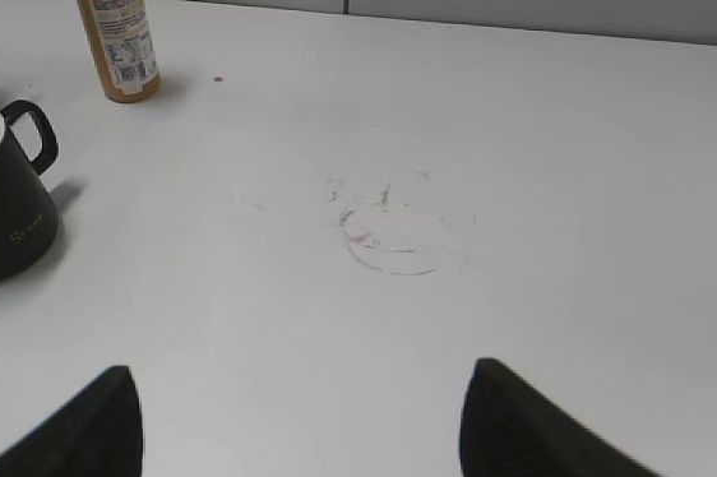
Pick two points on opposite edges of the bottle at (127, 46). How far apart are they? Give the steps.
Real span ≈ 4.7 cm
Edge pixels: (94, 54), (151, 41)
Span in the image = √((151 − 94)² + (54 − 41)²) = 58 px
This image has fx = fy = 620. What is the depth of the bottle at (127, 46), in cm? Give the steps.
Depth = focal length × real span ÷ span in the image = 620 × 4.7 ÷ 58 = 50.2 cm
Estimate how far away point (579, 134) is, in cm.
50.6
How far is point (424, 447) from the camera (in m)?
0.339
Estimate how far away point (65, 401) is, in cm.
36.0
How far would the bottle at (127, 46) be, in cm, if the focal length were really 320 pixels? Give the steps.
Depth = focal length × real span ÷ span in the image = 320 × 4.7 ÷ 58 = 25.9 cm
